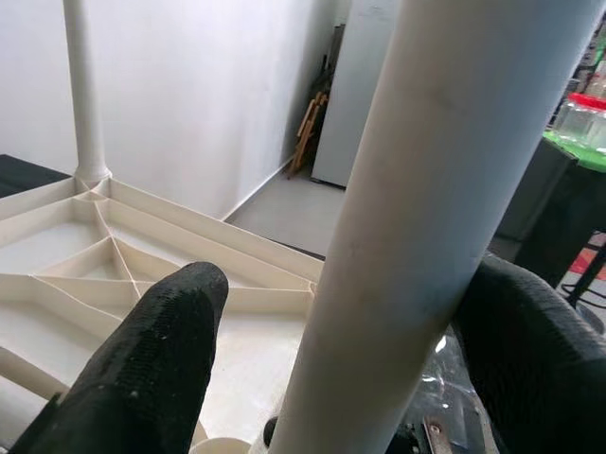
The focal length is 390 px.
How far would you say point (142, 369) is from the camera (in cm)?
6.2

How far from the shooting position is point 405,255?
73mm

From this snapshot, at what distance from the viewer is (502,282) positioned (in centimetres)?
7.7

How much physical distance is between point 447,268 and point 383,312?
15 millimetres

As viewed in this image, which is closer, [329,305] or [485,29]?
[485,29]

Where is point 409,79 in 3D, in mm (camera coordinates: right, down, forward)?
(17, -25, 65)

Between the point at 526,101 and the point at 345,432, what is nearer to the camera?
the point at 526,101

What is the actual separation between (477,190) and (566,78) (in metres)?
0.023

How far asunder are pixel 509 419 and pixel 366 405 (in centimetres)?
3.0

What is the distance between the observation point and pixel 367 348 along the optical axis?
0.082 meters

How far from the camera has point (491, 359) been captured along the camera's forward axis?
0.248 ft

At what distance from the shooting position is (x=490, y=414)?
0.256 ft

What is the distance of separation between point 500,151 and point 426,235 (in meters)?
0.019

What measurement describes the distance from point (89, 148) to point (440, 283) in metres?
0.527

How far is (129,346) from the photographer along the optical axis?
0.064 metres

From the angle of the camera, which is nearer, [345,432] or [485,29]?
[485,29]

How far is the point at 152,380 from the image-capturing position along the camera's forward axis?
62mm

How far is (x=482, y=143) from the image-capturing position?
0.064 m

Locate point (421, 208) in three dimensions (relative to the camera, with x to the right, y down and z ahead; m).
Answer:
(0.020, -0.003, 0.069)

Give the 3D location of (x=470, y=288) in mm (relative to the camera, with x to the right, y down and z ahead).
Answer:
(35, 13, 83)
